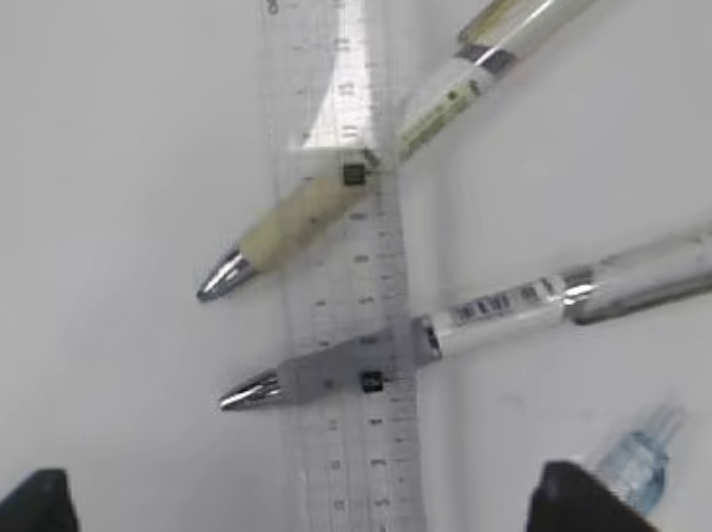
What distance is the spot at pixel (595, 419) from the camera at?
Approx. 9.5 inches
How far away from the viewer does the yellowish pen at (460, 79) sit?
Approx. 8.8 inches
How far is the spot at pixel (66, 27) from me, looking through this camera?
Approx. 9.1 inches
